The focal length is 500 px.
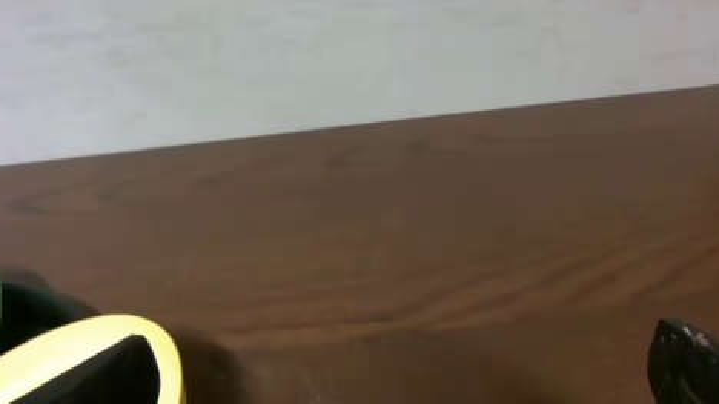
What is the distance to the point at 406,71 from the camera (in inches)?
22.08

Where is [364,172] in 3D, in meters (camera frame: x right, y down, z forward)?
(0.006, -0.030, 0.505)

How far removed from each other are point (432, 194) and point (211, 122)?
0.282 meters

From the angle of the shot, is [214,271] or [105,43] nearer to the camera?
[214,271]

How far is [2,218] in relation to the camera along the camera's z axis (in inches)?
19.76

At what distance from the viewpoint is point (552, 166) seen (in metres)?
0.478

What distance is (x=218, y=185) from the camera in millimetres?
517

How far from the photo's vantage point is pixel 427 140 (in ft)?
1.808

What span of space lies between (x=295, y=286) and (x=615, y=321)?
220 millimetres

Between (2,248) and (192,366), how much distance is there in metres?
0.262

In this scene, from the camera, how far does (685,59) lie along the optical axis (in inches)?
22.64

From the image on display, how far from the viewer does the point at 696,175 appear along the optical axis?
0.438 m

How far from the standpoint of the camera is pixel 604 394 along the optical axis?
10.61 inches

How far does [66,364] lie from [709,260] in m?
0.427

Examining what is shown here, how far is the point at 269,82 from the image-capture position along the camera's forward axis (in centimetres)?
56.1

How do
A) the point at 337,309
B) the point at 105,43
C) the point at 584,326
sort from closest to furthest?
the point at 584,326
the point at 337,309
the point at 105,43

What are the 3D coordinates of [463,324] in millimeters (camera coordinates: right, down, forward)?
(68, 80, 324)

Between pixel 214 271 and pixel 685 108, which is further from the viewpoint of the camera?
pixel 685 108

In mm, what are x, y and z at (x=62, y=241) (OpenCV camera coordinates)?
(-263, 35, 457)

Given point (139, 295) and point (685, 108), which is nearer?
point (139, 295)

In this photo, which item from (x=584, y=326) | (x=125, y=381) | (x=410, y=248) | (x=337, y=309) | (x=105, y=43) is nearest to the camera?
(x=125, y=381)

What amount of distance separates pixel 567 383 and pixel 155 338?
0.228 m

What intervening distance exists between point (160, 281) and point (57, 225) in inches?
6.36
